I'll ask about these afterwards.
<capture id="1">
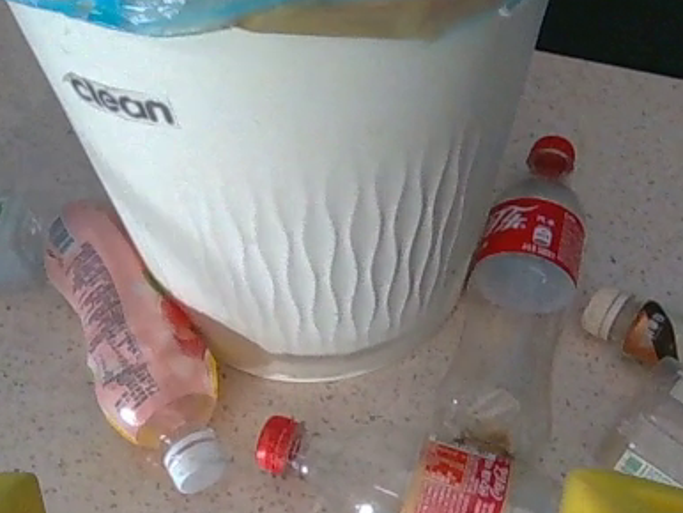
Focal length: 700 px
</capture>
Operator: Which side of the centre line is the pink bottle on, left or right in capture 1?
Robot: Left.
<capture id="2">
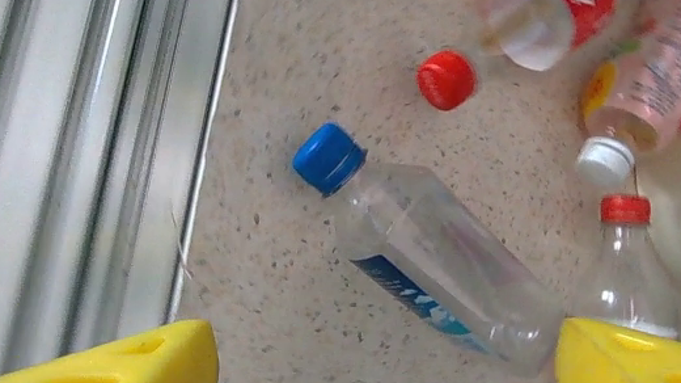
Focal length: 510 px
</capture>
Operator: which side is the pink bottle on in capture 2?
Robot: Right.
